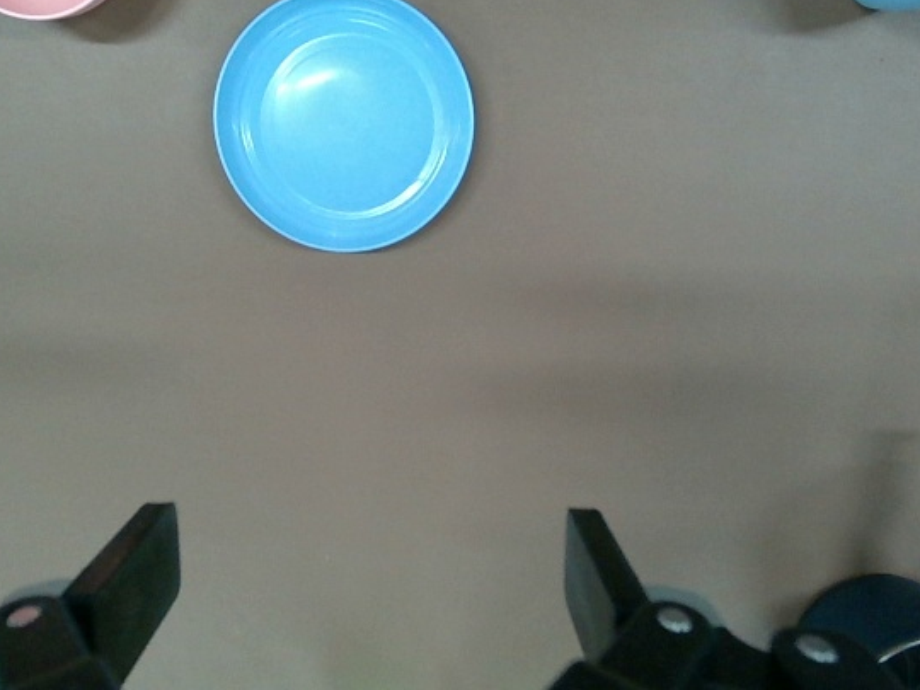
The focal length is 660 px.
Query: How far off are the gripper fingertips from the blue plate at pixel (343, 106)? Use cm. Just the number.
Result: 41.3
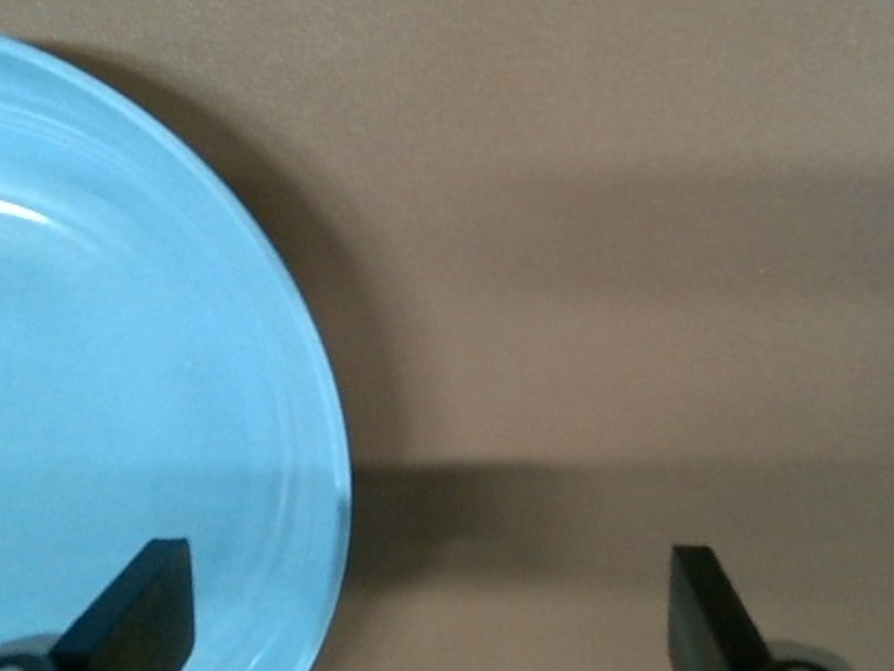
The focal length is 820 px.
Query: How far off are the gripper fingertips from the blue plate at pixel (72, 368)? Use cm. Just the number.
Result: 10.2
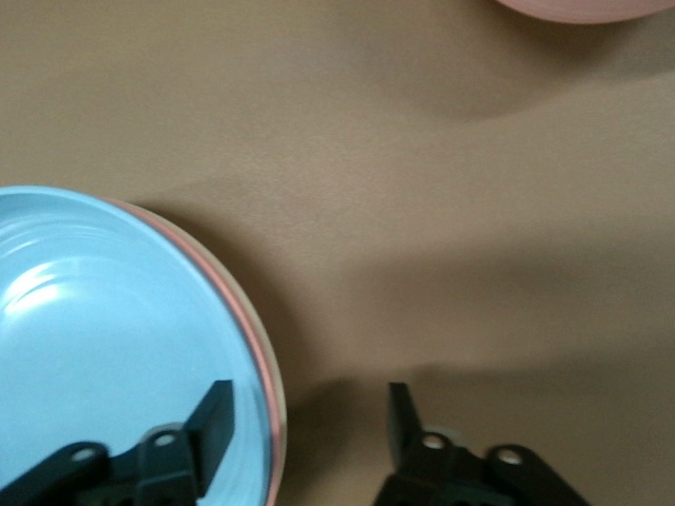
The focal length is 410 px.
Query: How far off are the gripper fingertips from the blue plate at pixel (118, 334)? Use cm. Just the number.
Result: 10.4
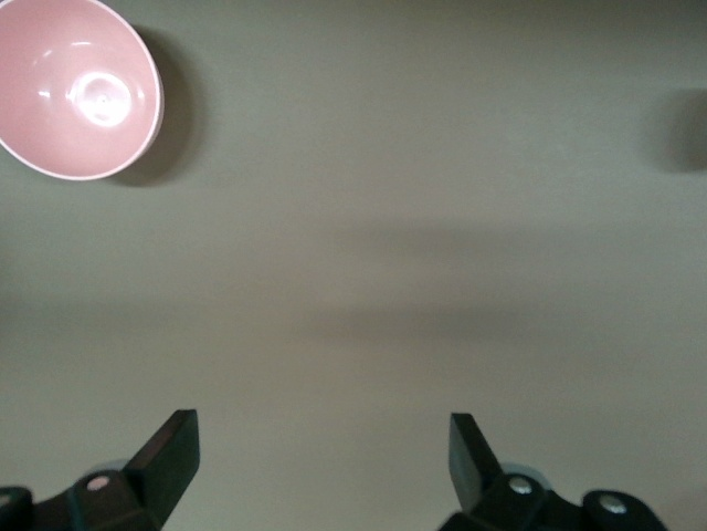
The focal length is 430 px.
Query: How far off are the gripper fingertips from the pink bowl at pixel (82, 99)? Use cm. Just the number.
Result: 36.2
